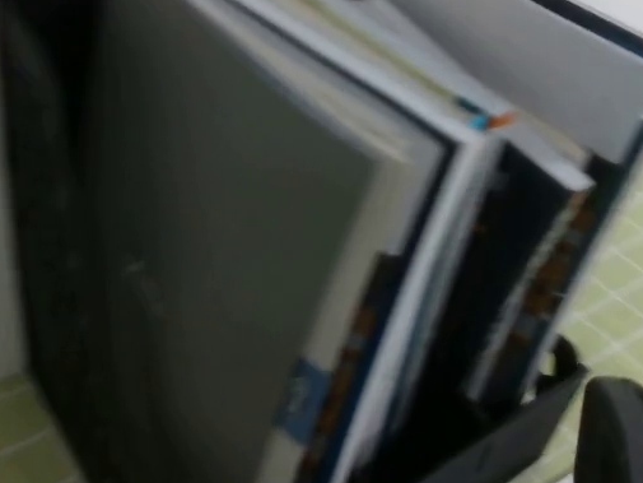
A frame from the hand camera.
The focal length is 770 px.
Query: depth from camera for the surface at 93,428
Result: about 464mm
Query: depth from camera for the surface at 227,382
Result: about 368mm
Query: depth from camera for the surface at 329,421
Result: about 349mm
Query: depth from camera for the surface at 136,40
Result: about 371mm
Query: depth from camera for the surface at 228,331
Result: about 356mm
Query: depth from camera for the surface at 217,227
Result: about 344mm
